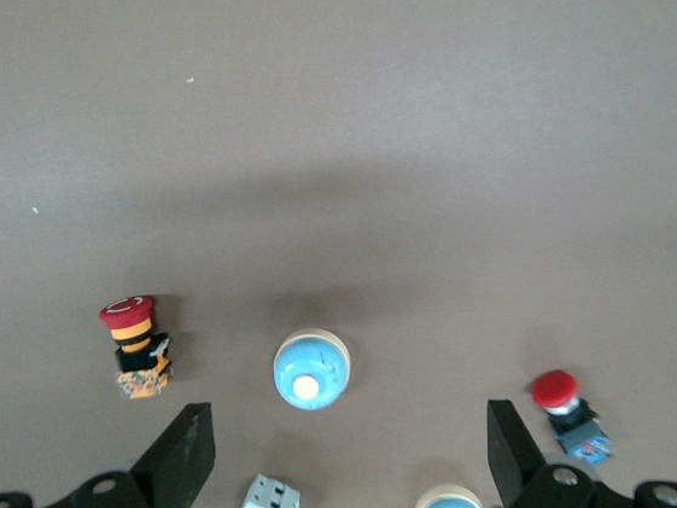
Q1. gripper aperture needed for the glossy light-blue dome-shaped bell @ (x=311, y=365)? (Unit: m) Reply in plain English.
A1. 0.060 m

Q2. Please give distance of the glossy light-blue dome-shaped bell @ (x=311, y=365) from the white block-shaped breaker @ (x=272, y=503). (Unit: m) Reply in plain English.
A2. Just about 0.143 m.

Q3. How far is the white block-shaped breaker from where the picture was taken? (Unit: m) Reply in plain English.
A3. I'd say 0.403 m.

